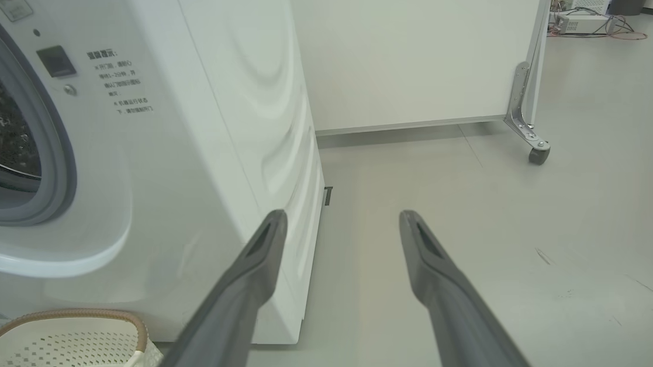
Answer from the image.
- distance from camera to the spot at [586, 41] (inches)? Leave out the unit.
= 82.7
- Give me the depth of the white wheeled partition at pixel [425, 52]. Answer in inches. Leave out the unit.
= 35.1
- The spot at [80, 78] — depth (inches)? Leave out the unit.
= 9.4
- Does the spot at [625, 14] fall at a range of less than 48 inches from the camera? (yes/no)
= no
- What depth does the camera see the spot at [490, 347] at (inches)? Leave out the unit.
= 2.3
